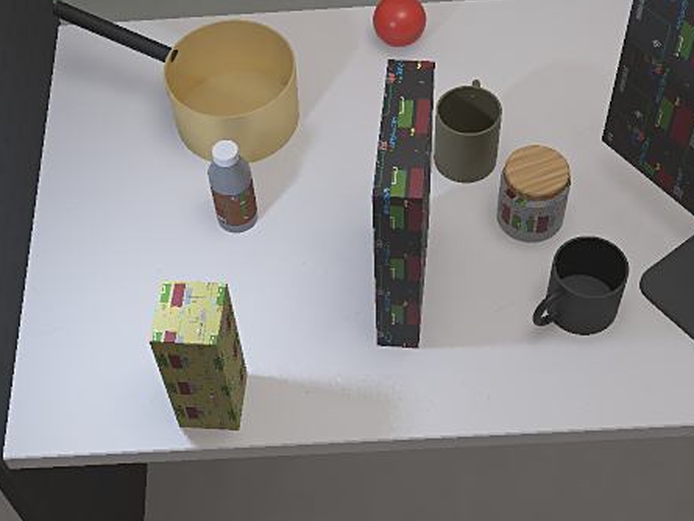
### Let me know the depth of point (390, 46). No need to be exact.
1.6 meters.

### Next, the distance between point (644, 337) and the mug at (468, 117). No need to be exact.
0.4 meters.

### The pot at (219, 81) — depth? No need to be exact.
1.6 meters.

